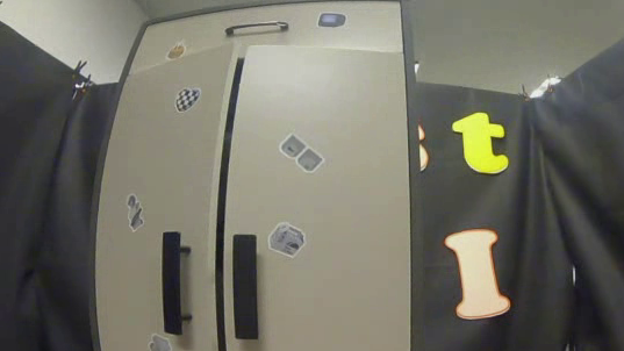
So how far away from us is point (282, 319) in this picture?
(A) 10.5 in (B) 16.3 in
(B) 16.3 in

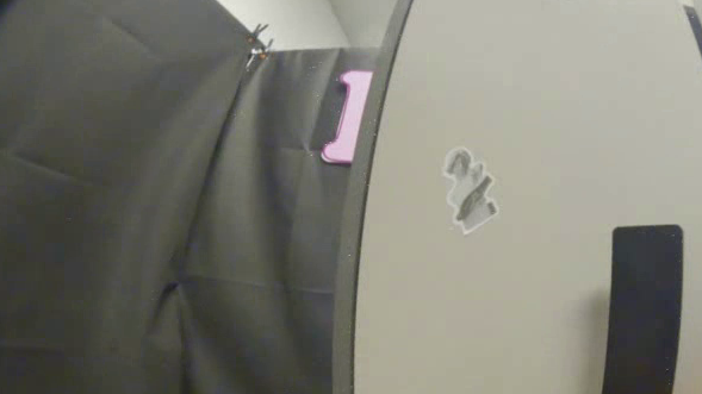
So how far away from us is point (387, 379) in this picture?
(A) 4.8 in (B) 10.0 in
(B) 10.0 in

